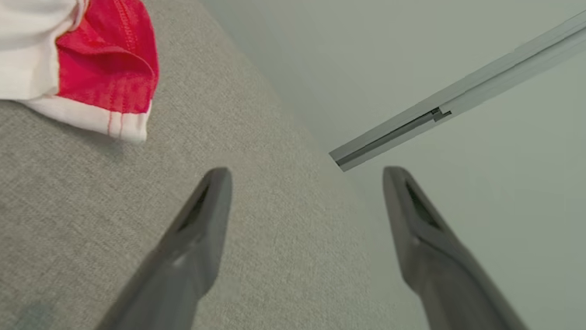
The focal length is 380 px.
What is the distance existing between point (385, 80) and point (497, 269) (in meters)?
0.594

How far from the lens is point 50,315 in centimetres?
14.7

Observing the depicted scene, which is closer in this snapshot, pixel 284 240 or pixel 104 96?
pixel 104 96

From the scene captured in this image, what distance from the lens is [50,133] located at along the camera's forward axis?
17.7 cm

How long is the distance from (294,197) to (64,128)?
187 mm

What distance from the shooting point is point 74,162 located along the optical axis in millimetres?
180

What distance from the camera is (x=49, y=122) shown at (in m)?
0.178

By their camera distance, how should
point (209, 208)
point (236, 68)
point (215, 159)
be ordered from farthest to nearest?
point (236, 68) → point (215, 159) → point (209, 208)

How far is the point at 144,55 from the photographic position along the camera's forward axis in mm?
216

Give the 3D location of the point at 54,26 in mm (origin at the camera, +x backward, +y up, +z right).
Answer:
(-177, 64, -110)

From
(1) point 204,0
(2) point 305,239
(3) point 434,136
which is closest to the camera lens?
(2) point 305,239

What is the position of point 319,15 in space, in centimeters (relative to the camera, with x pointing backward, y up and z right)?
(-64.1, 25.7, 4.7)

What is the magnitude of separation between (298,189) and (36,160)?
0.688 feet

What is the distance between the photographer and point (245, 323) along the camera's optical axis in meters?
0.219

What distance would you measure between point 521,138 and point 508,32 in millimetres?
230

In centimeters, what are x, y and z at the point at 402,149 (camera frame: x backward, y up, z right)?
(-79.3, 3.2, 23.4)

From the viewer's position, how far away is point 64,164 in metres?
0.175

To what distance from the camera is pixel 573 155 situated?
74.2cm

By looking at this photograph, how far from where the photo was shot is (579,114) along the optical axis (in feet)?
2.270

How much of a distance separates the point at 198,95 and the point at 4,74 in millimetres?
134

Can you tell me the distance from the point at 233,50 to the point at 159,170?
205 mm

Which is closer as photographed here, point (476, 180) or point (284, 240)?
point (284, 240)

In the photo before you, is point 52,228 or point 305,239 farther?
point 305,239
